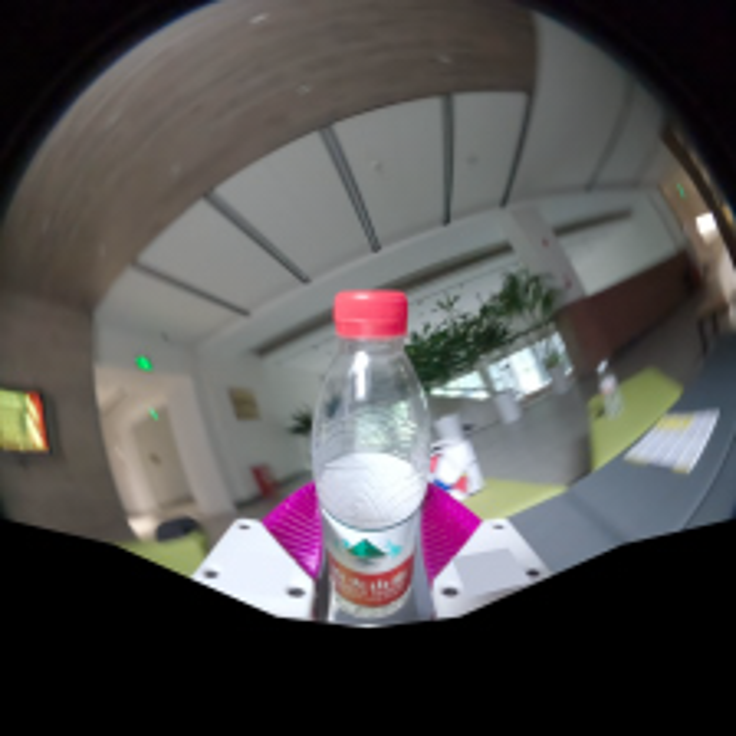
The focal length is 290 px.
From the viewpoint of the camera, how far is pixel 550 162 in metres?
2.72

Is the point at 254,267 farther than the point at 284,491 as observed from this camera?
No

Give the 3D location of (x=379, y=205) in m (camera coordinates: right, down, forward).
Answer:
(0.140, -2.047, 3.231)

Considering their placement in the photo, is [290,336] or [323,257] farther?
[290,336]

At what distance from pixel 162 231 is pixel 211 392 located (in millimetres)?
3369

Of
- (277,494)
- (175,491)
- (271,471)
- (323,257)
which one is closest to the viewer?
(323,257)

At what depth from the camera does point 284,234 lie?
10.296ft

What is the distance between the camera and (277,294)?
4.46 meters

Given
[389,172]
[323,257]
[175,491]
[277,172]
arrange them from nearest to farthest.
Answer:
[277,172] < [389,172] < [323,257] < [175,491]

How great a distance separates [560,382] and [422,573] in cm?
398.8

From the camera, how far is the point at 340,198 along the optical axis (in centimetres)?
288.0

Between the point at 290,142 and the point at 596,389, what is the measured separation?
4.24 m

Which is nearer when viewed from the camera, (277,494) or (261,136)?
(261,136)

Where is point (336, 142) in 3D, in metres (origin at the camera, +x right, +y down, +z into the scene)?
(-0.294, -2.079, 2.040)

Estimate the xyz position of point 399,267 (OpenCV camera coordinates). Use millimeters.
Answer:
(557, -1802, 4986)

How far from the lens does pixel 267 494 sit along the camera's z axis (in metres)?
4.85

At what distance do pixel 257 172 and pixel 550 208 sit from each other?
5348 mm

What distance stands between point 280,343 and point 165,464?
5.00m

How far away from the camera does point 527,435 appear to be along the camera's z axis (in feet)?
8.78

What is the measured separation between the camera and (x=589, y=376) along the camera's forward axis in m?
3.53

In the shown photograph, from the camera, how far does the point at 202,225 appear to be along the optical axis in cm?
234.6

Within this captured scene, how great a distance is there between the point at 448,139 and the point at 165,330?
4810 mm

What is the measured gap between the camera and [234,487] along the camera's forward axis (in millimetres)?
4390
